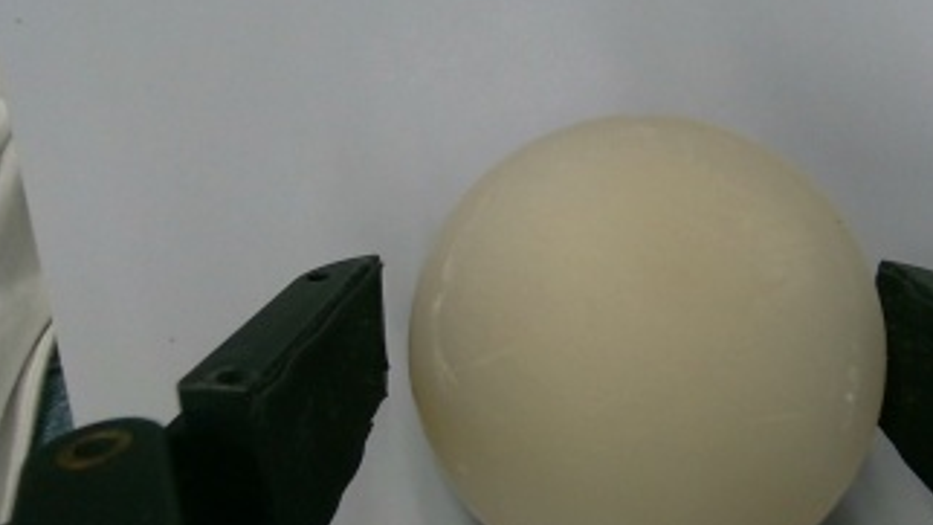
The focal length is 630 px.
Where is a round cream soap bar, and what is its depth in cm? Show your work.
Position in the image: (650, 346)
Edges: (412, 355), (882, 355)
Span in pixels = 882 - 412 = 470 px
Actual span ≈ 6.0 cm
Distance = focal length * actual span / span in pixels = 630 * 6.0 / 470 = 8.0 cm
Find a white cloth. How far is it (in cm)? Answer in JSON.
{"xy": [1, 340], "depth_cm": 20.8}
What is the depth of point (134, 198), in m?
0.128
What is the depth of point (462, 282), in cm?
8.7
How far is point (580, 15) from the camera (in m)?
0.130
